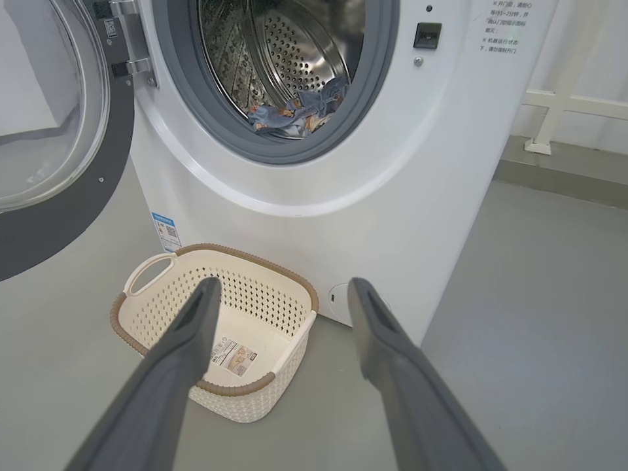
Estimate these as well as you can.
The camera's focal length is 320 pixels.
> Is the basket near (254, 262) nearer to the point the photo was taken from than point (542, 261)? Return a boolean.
true
